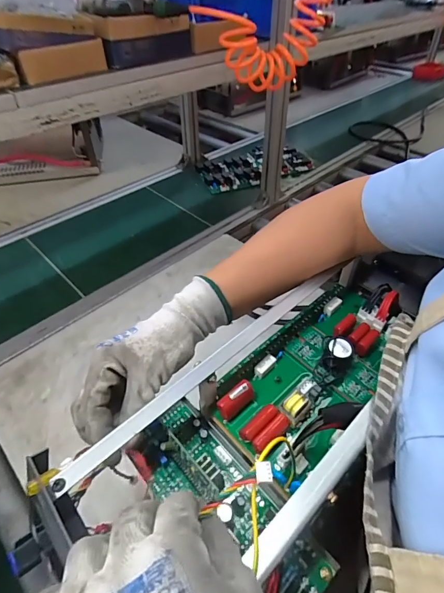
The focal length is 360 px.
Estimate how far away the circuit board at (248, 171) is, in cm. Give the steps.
Edges: (203, 182), (307, 157)
Physical span ≈ 34.8 cm
Span in the image = √((307 − 203)² + (182 − 157)²) = 107 px
Distance from the camera = focal length × physical span / span in the image = 360 × 34.8 / 107 = 117.1 cm
